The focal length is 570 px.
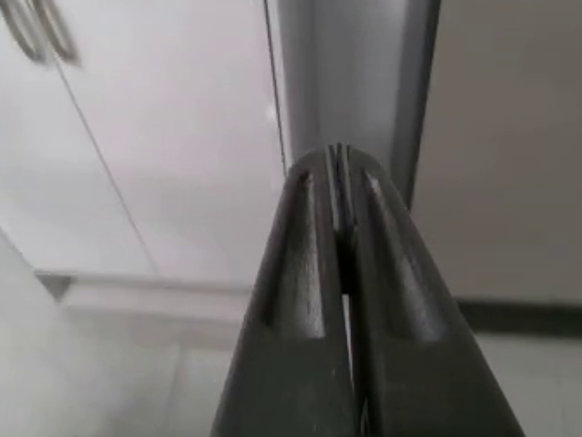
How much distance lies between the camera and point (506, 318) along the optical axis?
118.4cm

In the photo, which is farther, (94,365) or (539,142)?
(94,365)

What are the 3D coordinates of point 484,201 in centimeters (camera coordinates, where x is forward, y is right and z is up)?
(84.3, 28.8, 2.6)

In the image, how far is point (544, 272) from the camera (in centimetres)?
99.1

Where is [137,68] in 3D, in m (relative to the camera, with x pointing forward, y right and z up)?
(0.707, -0.192, 0.189)

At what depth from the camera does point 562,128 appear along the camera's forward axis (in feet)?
2.374

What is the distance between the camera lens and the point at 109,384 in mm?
1212

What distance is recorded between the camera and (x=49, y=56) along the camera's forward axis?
2.315 ft

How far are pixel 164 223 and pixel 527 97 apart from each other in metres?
0.608

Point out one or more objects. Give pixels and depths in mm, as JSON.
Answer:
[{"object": "white cabinet", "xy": [92, 92], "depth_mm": 749}]

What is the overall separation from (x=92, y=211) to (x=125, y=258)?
0.489 feet

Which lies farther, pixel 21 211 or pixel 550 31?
pixel 21 211

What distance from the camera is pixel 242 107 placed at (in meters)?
0.739

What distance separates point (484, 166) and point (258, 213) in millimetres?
357

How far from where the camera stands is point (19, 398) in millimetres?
1209

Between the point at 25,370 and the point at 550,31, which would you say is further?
the point at 25,370

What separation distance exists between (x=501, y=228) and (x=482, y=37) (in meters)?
0.368

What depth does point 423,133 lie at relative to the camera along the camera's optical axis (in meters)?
0.736
